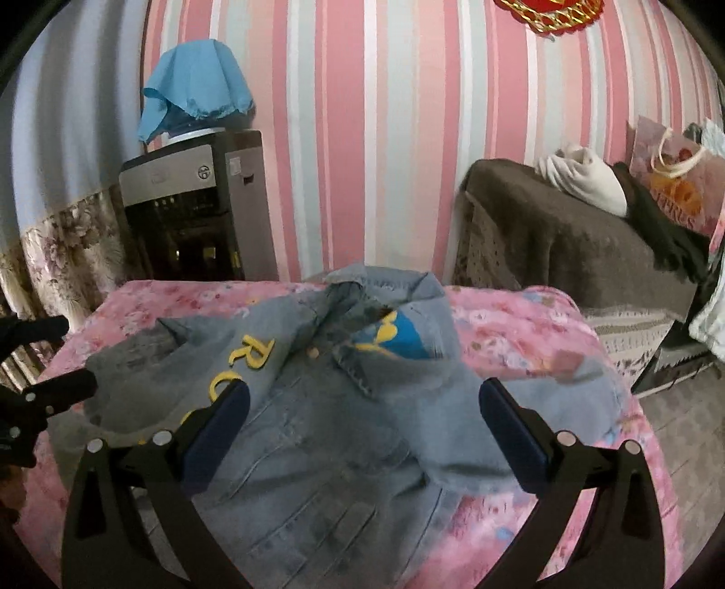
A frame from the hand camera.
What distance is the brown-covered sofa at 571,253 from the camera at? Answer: 40.9cm.
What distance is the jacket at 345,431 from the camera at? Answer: 24.1cm.
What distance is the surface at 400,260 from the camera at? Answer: 97.9cm.
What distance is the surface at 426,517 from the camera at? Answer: 16.7cm.
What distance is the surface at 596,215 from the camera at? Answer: 45.1cm.
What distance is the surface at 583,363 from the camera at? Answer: 26.7cm.
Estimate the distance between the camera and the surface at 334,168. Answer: 80.7cm.
